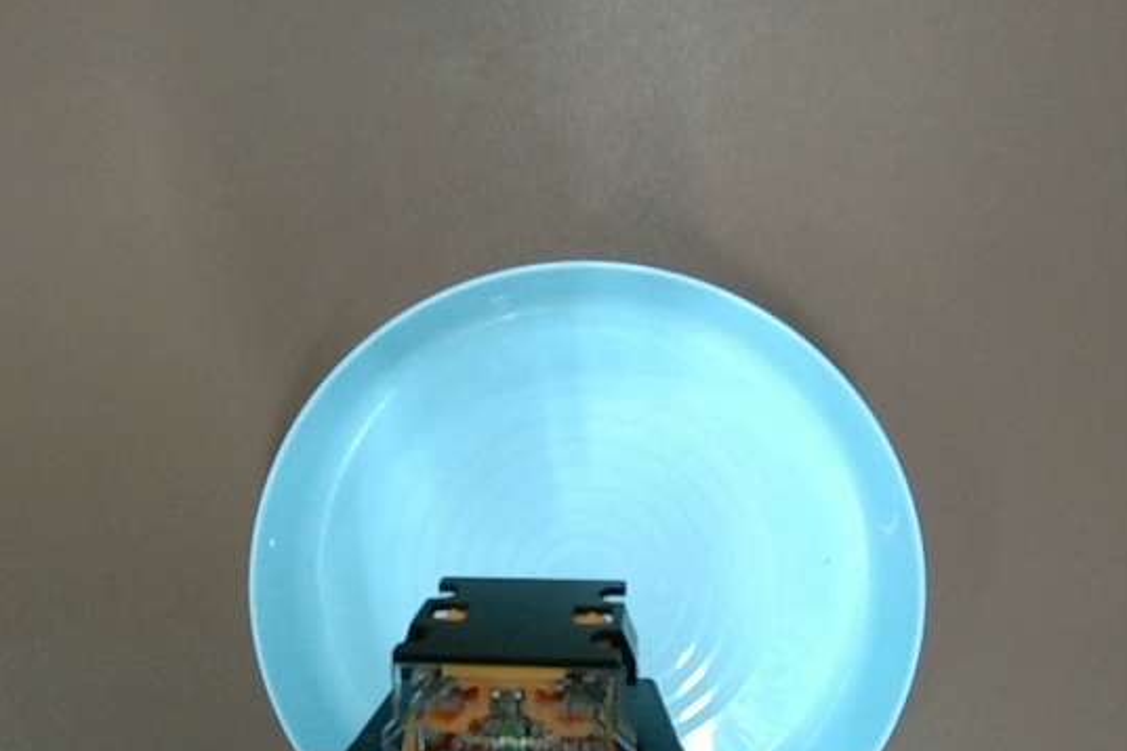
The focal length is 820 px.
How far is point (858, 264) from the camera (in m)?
0.23
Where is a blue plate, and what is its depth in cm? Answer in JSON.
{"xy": [604, 421], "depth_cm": 23.4}
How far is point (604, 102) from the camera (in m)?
0.22
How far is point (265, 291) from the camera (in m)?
0.23
